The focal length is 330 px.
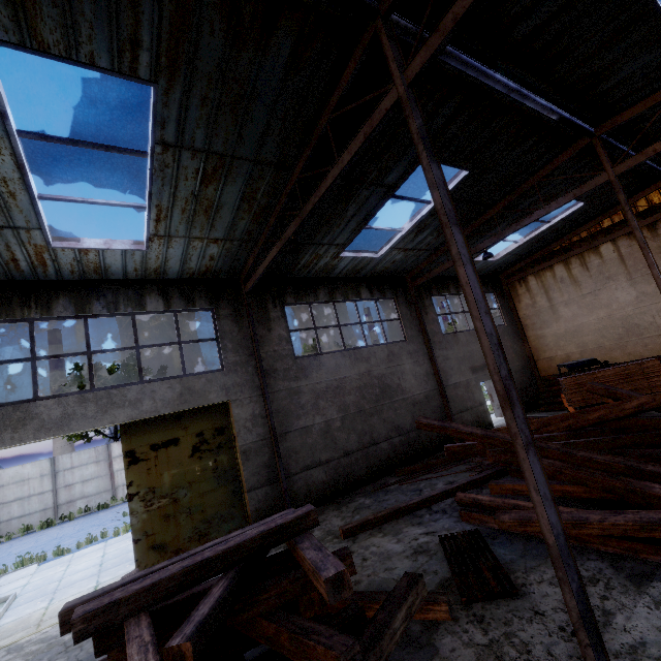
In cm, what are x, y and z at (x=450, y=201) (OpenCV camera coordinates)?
(161, -172, 442)

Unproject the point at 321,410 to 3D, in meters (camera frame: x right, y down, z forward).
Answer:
(-0.31, 2.79, 11.52)

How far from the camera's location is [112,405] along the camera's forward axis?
8.55m

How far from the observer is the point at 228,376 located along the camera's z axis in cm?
1025

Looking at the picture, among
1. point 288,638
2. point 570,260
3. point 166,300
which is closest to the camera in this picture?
point 288,638

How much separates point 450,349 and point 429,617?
12.5 meters

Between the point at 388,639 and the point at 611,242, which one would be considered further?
the point at 611,242

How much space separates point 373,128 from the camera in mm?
5266

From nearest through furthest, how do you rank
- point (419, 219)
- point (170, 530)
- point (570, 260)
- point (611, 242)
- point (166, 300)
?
point (170, 530), point (166, 300), point (419, 219), point (611, 242), point (570, 260)

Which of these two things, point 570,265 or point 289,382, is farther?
point 570,265

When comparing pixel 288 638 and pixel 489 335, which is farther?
pixel 489 335

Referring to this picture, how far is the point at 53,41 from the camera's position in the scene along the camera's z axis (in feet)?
14.1

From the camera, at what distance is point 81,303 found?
29.0 ft

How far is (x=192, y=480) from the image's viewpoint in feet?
30.1

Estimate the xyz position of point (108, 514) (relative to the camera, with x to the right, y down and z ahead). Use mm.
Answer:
(-12066, 10041, 18000)

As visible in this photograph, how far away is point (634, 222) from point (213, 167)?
34.8 ft

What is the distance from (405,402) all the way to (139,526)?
31.6 ft

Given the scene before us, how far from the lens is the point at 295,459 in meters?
10.6

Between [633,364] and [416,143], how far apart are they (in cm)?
1080

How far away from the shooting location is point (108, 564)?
10281 mm

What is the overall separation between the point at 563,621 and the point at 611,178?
33.9ft

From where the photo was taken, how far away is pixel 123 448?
338 inches

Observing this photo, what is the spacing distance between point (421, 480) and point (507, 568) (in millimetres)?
5336
